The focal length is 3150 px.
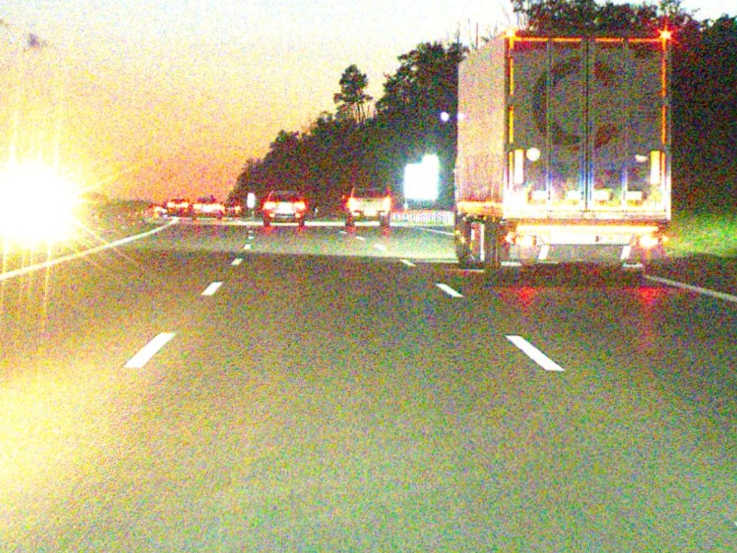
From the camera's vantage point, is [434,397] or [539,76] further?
[539,76]

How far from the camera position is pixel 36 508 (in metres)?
14.9

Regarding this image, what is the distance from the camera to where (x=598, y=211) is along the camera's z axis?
48.0 meters

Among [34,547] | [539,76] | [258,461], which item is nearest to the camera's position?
[34,547]

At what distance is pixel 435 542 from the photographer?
13.7m

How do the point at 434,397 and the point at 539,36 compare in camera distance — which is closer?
the point at 434,397

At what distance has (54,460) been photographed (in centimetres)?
1752

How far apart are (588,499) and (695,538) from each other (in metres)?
1.80

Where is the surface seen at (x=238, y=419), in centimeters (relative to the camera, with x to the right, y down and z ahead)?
(-84, 92, 2049)

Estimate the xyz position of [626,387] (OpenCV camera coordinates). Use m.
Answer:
(1.99, 0.86, 24.34)

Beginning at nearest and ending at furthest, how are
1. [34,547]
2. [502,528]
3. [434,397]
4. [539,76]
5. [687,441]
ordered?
1. [34,547]
2. [502,528]
3. [687,441]
4. [434,397]
5. [539,76]

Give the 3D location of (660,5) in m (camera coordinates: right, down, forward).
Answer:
(4.44, -4.11, 47.91)

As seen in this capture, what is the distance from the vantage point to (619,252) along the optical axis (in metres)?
48.0

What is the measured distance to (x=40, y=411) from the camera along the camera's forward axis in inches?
832

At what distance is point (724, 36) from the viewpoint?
47.4 metres

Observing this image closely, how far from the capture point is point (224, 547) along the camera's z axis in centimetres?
1344

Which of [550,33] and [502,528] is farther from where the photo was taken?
[550,33]

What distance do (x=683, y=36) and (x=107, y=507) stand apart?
33689 mm

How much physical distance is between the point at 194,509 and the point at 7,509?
880 mm

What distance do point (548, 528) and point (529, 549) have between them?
889mm

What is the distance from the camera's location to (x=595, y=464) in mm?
17581

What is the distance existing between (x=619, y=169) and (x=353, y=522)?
33974 millimetres

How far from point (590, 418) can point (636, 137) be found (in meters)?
27.4
